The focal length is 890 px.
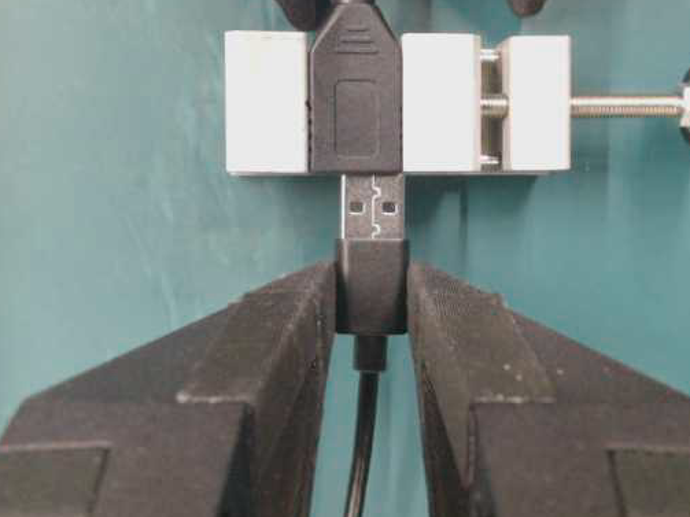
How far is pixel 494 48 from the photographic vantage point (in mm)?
178

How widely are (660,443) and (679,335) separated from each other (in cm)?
12.0

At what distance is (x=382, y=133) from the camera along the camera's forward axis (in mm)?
150

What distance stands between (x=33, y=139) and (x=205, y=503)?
0.392ft

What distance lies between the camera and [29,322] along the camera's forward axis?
171mm

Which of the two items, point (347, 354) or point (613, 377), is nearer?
point (613, 377)

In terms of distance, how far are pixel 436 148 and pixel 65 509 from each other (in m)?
0.101

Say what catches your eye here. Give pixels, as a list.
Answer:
- USB cable [371,279]

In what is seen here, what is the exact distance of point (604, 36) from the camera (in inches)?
7.13

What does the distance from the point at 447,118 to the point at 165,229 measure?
5.9cm

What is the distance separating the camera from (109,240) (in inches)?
6.76

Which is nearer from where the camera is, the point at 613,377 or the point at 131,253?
the point at 613,377

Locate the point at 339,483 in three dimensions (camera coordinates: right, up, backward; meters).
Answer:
(-0.001, -0.046, -0.180)

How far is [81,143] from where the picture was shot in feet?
0.558

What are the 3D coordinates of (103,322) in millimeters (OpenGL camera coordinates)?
(-46, -12, -172)

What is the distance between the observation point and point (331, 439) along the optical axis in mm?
179

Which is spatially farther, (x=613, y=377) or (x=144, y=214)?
(x=144, y=214)

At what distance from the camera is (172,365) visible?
9.3 centimetres
